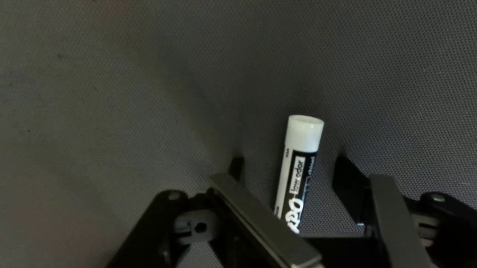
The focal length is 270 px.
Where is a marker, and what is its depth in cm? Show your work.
Location: (297, 175)
Endpoints: (280, 169), (311, 176)
Apparent size = √((311 - 280)² + (176 - 169)²) = 32 px
True size ≈ 1.7 cm
Distance from the camera = focal length × true size / apparent size = 270 × 1.7 / 32 = 14.3 cm
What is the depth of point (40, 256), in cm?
17.3
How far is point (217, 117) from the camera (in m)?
0.156
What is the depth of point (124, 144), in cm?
15.7
